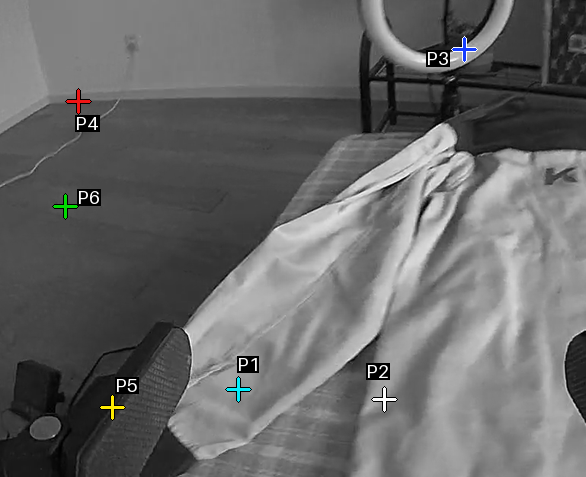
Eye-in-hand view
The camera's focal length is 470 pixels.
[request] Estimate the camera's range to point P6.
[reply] ~1289 mm
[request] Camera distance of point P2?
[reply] ~325 mm
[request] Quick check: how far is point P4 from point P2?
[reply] ~2401 mm
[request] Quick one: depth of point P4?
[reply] ~2227 mm
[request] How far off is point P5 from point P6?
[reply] ~1373 mm
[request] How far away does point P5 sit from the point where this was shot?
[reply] ~85 mm
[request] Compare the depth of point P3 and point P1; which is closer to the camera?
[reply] point P1
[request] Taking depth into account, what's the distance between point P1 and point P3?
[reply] ~553 mm
